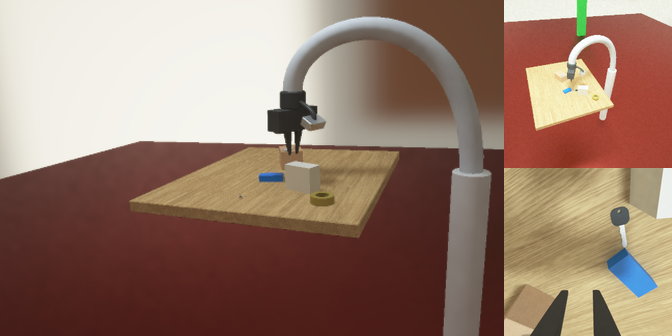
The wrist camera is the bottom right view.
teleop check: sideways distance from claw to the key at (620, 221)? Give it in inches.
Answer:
right 1.7
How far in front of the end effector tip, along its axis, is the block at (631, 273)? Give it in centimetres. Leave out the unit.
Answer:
5.0
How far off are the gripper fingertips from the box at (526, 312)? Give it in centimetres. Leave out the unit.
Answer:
10.1
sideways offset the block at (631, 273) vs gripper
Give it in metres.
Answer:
right 0.060
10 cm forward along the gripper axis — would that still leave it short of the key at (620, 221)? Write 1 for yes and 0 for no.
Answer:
0
